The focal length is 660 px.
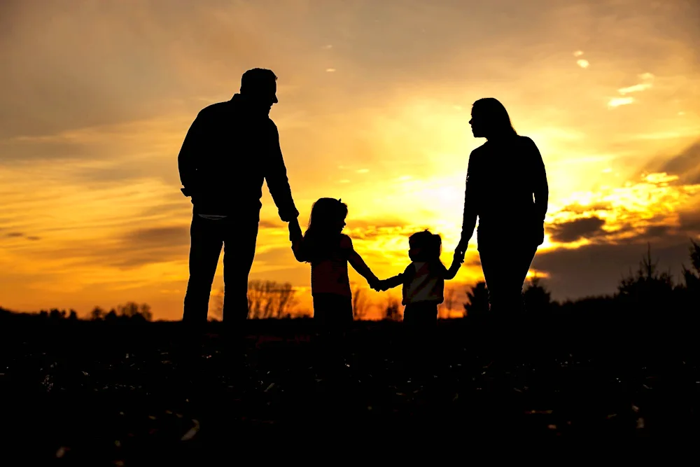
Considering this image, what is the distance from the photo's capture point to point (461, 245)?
26.1ft

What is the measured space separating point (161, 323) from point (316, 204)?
9146 millimetres

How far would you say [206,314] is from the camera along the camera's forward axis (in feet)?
22.8

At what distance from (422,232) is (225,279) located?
2.88 m

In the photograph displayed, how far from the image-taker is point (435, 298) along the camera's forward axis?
8422 mm

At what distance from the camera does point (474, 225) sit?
7578 millimetres

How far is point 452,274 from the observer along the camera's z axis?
8414 millimetres

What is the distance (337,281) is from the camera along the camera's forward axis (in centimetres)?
770

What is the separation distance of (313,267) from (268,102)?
1965mm

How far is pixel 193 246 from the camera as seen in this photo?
6957mm

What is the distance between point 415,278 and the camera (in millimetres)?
8508

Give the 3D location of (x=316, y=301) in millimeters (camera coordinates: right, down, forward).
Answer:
(-384, 784, 7672)

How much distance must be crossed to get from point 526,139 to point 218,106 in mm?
3360

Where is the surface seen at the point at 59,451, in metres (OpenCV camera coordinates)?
(-1.82, 1.37, 4.17)

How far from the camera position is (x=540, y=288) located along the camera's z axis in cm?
4350

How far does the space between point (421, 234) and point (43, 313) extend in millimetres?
11652

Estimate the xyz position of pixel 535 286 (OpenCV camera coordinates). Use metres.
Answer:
(12.22, 3.47, 43.88)
